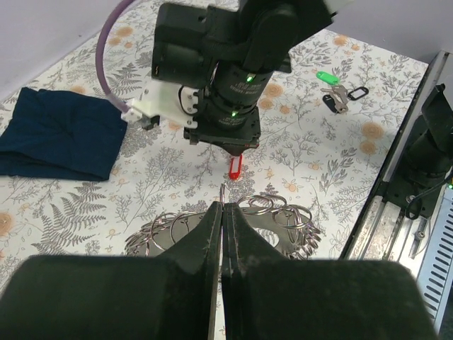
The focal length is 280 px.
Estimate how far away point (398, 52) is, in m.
0.646
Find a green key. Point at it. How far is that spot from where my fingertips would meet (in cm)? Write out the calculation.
Where the fingertips would meet: pixel (221, 208), depth ≈ 14.9 cm
Green key: pixel (323, 76), depth ≈ 57.0 cm
Ahead = object depth - fingertip depth = 57.0 - 14.9 = 42.1 cm
Right of the fingertips ≈ 20.1 cm
Down from the fingertips ≈ -22.1 cm
Straight-line distance = √(ahead² + right² + down²) = √(42.1² + 20.1² + (-22.1)²) = 51.6 cm
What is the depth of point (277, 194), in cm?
44.2
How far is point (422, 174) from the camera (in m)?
0.434
